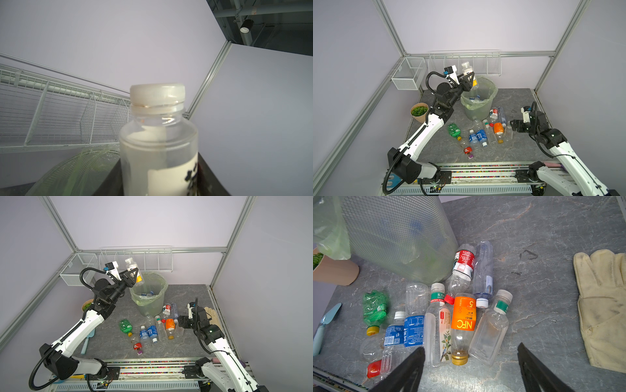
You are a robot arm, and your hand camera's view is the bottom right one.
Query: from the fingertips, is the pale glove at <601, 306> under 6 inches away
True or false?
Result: False.
